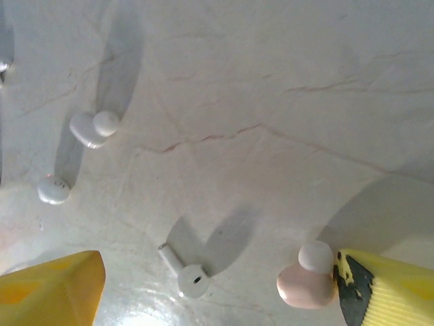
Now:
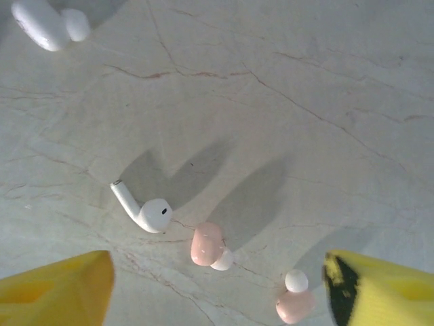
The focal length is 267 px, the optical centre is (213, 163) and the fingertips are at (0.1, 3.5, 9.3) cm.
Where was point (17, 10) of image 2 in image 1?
[72, 128]
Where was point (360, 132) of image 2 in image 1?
out of view
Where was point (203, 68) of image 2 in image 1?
[209, 132]
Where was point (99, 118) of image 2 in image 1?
[142, 191]
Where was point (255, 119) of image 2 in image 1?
[278, 180]
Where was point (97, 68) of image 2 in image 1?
[131, 149]
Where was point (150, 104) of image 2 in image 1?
[173, 175]
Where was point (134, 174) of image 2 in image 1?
[176, 238]
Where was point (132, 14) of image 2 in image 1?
[142, 96]
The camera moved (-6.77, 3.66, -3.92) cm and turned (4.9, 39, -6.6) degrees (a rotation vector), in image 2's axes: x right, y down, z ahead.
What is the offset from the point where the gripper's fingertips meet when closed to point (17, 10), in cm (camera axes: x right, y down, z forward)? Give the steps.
In image 1: (72, 128)
Lens distortion: small
Without the rotation = (72, 128) rotated by (-4.9, -39, 6.6) degrees = (-383, 71)
Shift in x = -383 − 17 = -400 px
Pixels from centre = -383 − 213 = -596 px
Depth = (focal length × move right − pixels from centre × move ahead) ÷ shift = (267 × (-6.77) − (-596) × (-3.92)) ÷ (-400) = (-1807.59 − 2336.32) ÷ (-400) = -4143.91 ÷ (-400) = 10.4 cm
Right of the camera = (x − centre x) × depth ÷ focal length = (17 − 213) × 10.4 ÷ 267 = -7.6 cm
Down from the camera = (y − centre y) × depth ÷ focal length = (10 − 163) × 10.4 ÷ 267 = -6.0 cm
Offset = (right, down, depth) − fingertips = (-7.6, -6.0, 10.4) − (0.1, 3.5, 9.3) = (-7.7, -9.5, 1.1) cm
Between the fingers? no
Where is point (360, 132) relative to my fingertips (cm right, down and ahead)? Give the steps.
In image 1: out of view, so can't triangulate
Depth ≈ 14.3 cm
Right of the camera = (x − centre x) × depth ÷ focal length = (360 − 213) × 14.3 ÷ 267 = 7.9 cm
Down from the camera = (y − centre y) × depth ÷ focal length = (132 − 163) × 14.3 ÷ 267 = -1.7 cm
Offset = (right, down, depth) − fingertips = (7.9, -1.7, 14.3) − (0.1, 3.5, 9.3) = (7.8, -5.2, 5.0) cm
Between the fingers? no
